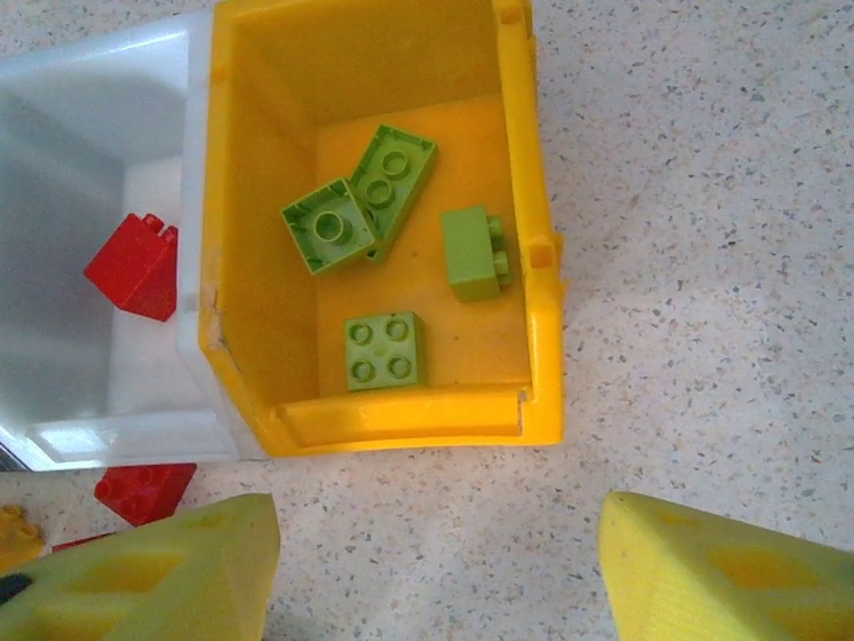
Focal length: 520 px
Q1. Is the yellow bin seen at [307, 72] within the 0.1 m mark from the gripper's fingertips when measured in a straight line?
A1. nope

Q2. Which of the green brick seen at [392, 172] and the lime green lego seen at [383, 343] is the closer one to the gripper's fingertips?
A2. the lime green lego

